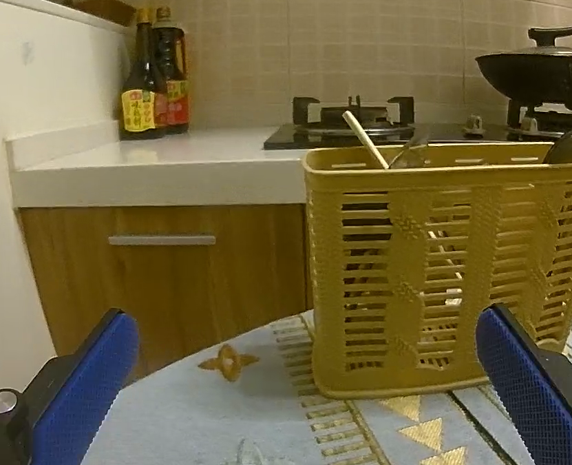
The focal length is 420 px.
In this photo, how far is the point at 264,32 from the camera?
97.3 cm

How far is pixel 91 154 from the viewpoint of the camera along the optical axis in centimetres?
61.5

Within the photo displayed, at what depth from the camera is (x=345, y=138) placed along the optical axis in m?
0.640

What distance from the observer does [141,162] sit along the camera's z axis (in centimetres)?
50.3

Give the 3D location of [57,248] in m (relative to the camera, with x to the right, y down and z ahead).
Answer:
(-0.322, 0.028, 0.536)

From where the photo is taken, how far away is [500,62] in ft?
2.302

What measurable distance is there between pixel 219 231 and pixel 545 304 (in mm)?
369

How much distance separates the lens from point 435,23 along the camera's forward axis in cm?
93.9

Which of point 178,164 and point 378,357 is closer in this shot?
point 378,357

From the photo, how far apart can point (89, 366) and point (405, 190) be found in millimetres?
172

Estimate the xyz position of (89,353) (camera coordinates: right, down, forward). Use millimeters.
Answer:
(-43, 27, 83)

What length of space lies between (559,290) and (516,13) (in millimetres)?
1021

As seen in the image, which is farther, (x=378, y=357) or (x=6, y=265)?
(x=6, y=265)

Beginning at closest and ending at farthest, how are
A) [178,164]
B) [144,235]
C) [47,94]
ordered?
[178,164], [144,235], [47,94]

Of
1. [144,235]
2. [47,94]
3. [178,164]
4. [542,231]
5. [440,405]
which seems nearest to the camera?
[542,231]

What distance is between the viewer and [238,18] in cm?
96.5

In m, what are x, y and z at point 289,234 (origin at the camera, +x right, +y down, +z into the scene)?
(0.004, 0.002, 0.502)

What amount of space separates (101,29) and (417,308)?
0.803 metres

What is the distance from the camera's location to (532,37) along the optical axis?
723mm

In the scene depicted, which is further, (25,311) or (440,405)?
(25,311)

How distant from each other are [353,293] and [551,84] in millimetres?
697

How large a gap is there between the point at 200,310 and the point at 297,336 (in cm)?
24.8

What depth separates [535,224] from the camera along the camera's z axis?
0.214 m
